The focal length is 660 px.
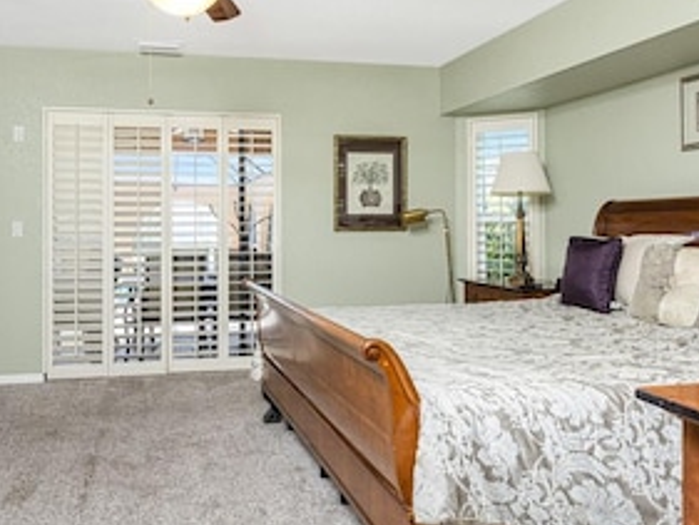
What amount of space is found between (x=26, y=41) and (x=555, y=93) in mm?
3769

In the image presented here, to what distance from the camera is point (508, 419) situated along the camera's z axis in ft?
6.51

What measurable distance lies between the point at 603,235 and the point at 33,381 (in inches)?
161

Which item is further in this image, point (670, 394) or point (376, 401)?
point (376, 401)

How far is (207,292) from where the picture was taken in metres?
5.13

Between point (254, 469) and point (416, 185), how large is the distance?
124 inches

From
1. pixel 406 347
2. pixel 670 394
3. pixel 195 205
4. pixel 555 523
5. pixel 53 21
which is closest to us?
pixel 670 394

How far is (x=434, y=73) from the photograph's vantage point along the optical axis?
5659 mm

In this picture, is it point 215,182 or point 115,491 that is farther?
point 215,182

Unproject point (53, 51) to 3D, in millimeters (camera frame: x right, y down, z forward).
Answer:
(-2234, -1592, 4627)

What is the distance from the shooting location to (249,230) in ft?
17.2

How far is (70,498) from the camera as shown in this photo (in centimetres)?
283

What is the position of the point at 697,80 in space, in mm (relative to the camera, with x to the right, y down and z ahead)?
(1931, -1040, 3902)

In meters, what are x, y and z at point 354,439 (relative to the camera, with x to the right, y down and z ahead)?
(0.00, 0.61, 2.40)

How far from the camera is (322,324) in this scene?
2.63m

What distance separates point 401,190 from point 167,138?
2007 mm

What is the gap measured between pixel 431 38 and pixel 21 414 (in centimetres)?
372

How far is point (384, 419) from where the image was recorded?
2.09 metres

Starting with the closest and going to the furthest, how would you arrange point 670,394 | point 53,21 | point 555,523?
point 670,394 → point 555,523 → point 53,21

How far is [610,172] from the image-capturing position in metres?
4.62

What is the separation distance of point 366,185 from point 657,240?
95.7 inches

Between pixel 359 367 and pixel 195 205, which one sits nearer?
pixel 359 367

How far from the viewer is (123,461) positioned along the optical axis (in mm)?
3252
